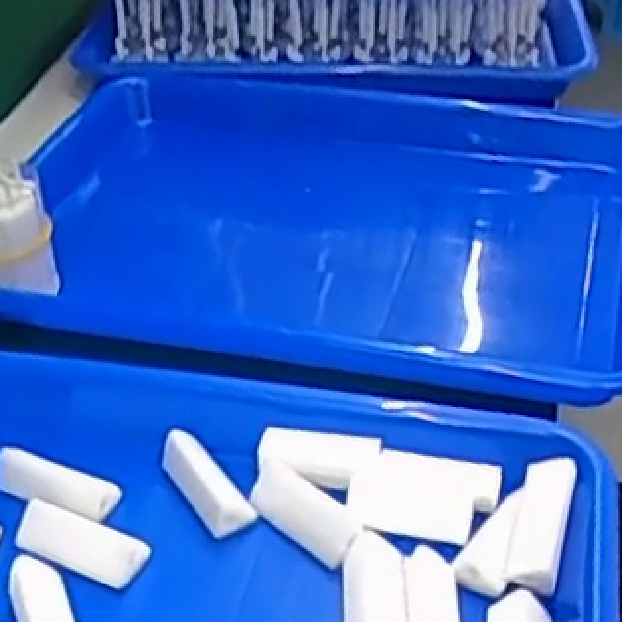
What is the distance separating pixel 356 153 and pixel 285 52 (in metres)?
0.112

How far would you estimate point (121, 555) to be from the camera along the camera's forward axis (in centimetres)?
41.1

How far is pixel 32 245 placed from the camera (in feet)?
1.746

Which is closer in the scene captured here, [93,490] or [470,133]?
[93,490]

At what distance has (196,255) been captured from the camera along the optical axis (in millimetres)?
748

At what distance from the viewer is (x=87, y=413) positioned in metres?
0.476

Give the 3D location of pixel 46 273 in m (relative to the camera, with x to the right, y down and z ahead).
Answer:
(-0.122, -0.017, 0.541)

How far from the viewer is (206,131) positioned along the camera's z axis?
71.9 centimetres

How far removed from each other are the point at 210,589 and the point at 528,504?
116 mm

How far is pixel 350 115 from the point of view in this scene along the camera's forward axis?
69.6cm

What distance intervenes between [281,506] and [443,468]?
63 mm

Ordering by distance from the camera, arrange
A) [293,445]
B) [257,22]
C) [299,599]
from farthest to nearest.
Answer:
[257,22] → [293,445] → [299,599]

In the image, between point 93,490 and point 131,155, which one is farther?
point 131,155

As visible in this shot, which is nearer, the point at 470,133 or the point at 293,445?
the point at 293,445

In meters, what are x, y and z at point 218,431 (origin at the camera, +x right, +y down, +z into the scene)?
(-0.037, 0.048, 0.468)

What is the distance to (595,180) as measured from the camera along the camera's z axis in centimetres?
66.6

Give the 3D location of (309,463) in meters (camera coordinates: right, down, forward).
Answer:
(-0.001, 0.057, 0.441)

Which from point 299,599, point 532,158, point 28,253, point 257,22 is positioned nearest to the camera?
point 299,599

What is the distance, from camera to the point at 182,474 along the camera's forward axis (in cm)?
44.3

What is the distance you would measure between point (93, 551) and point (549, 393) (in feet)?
0.630

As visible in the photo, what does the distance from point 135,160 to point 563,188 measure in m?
0.262

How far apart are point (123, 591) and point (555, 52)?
0.568m

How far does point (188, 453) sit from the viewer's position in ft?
1.462
